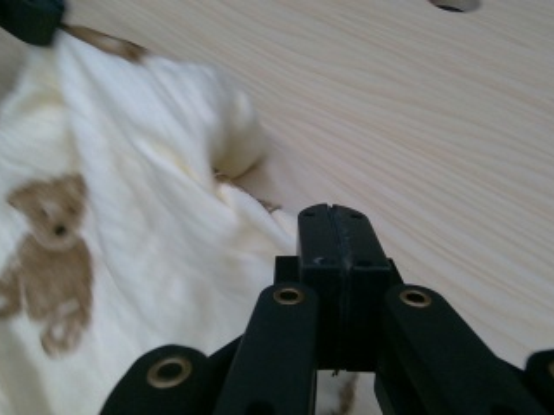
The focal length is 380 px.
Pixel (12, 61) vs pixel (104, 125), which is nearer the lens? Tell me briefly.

Measured from the camera, the closer of pixel (12, 61) and pixel (104, 125) is pixel (104, 125).

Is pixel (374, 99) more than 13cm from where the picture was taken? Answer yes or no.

Yes

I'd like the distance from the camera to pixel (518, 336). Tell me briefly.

The distance between the lens and pixel (518, 336) is 16.0cm.

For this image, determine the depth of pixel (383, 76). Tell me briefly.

Measured from the camera, pixel (383, 76) is 26.7cm away.

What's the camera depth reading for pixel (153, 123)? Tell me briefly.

Pixel (153, 123) sits 16.8cm from the camera.

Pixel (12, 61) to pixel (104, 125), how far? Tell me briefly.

From pixel (12, 61) to pixel (104, 125) it is 17.8cm.

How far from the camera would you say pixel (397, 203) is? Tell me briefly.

From where the picture was taken, pixel (397, 203) is about 20.3cm away.

